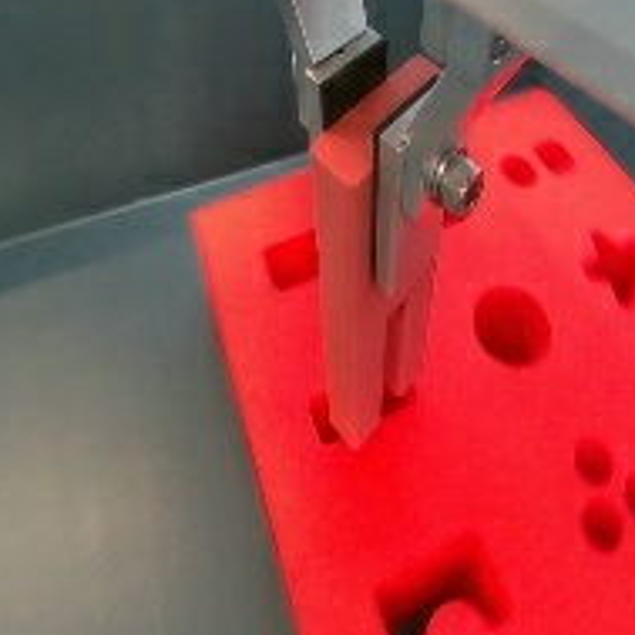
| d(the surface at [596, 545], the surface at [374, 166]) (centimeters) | 14 |
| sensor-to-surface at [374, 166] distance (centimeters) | 12 |
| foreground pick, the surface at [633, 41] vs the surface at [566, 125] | surface at [633, 41] |
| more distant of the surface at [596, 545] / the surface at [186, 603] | surface at [186, 603] |
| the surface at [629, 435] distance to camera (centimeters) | 20 |
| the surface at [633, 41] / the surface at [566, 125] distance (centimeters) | 27 |
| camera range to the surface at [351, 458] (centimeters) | 20 |
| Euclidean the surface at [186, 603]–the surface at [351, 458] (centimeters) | 9 |
